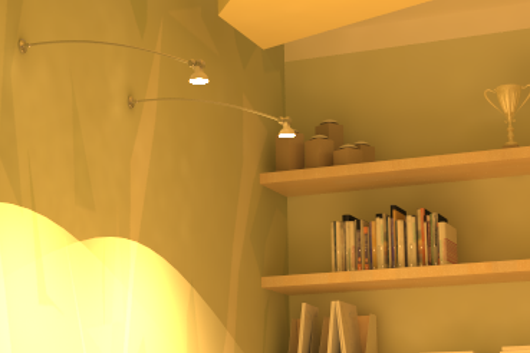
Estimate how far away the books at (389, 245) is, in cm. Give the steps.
Opposite edges: (389, 216), (390, 267)
Actual size ≈ 19.1 cm
Apparent size = sqrt((390 - 389)^2 + (267 - 216)^2) = 51 px
Focal length ≈ 1270 px
Distance from the camera = focal length * actual size / apparent size = 1270 * 19.1 / 51 = 475.6 cm
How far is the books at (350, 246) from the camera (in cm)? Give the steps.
Opposite edges: (350, 215), (349, 271)
Actual size ≈ 21.3 cm
Apparent size = sqrt((350 - 349)^2 + (271 - 215)^2) = 56 px
Distance from the camera = focal length * actual size / apparent size = 1270 * 21.3 / 56 = 483.1 cm
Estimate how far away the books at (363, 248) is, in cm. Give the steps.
Opposite edges: (362, 220), (361, 269)
Actual size ≈ 18.9 cm
Apparent size = sqrt((362 - 361)^2 + (269 - 220)^2) = 49 px
Distance from the camera = focal length * actual size / apparent size = 1270 * 18.9 / 49 = 489.9 cm
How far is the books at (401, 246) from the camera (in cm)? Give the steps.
Opposite edges: (400, 218), (401, 267)
Actual size ≈ 18.5 cm
Apparent size = sqrt((401 - 400)^2 + (267 - 218)^2) = 49 px
Distance from the camera = focal length * actual size / apparent size = 1270 * 18.5 / 49 = 479.5 cm
